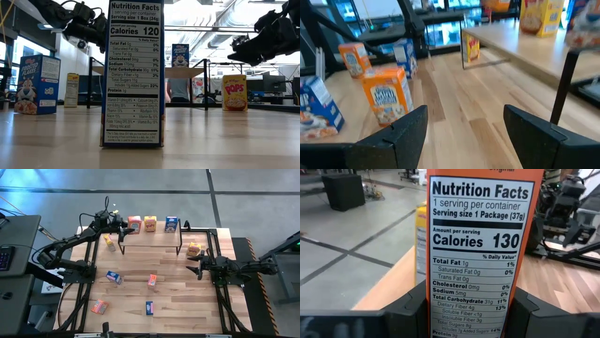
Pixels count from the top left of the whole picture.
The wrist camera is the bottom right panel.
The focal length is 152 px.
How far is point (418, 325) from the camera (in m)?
0.064
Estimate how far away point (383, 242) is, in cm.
212.7
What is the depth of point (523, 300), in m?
0.068
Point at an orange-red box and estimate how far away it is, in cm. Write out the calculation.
Pixel: (475, 249)
Edge pixels: (426, 252), (523, 253)
Apparent size = √((523 - 426)² + (253 - 252)²) = 97 px
Actual size ≈ 3.9 cm
Depth = focal length × actual size / apparent size = 152 × 3.9 / 97 = 6.1 cm
